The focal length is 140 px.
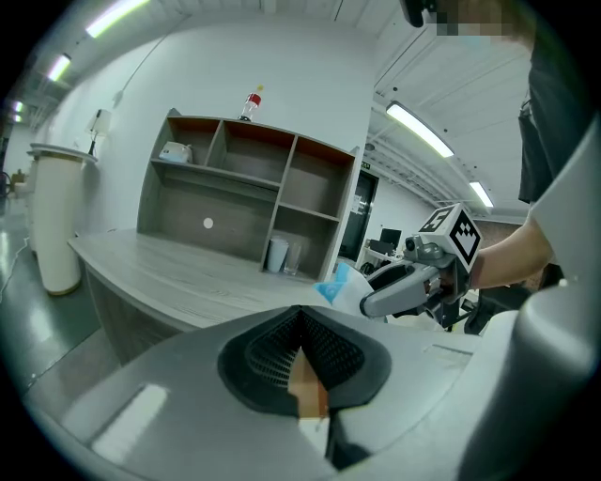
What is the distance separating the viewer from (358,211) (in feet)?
11.92

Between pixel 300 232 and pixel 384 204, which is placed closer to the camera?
pixel 300 232

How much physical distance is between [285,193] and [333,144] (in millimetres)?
352

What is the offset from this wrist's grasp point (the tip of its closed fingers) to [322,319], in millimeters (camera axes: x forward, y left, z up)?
(-27, -6, 1)

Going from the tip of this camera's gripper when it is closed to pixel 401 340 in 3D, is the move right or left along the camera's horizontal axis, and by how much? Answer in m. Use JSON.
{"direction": "right", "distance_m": 0.038}

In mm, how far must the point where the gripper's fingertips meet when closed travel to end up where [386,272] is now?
155

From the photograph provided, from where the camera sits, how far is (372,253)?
328.1cm

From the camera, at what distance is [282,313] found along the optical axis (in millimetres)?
95

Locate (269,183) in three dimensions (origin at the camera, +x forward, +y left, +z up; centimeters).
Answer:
(49.8, 11.3, 19.9)

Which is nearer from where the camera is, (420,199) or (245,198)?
(245,198)

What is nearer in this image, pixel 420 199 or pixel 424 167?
pixel 424 167

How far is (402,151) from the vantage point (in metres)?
2.29

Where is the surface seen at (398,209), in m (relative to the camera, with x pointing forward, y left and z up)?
(3.663, -2.882, 0.816)

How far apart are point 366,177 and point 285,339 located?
4245 millimetres

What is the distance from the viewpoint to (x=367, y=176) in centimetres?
349.1

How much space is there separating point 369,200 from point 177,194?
13.238ft

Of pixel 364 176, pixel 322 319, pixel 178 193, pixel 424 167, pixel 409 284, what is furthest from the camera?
pixel 364 176

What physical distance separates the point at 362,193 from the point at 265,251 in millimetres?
3751

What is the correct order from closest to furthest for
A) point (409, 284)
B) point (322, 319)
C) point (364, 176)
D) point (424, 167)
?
point (322, 319)
point (409, 284)
point (424, 167)
point (364, 176)

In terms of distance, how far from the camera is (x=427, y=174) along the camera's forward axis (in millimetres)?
2505

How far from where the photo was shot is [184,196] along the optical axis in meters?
0.56

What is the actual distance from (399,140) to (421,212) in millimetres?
2872

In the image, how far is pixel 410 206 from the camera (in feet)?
12.14

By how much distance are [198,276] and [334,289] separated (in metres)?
0.40

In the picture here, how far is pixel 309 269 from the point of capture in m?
0.69

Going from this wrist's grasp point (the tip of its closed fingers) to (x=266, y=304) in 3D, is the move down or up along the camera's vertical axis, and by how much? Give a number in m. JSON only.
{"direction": "down", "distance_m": 0.123}

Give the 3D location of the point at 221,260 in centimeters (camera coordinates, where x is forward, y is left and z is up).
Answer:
(52.8, 32.2, -9.4)
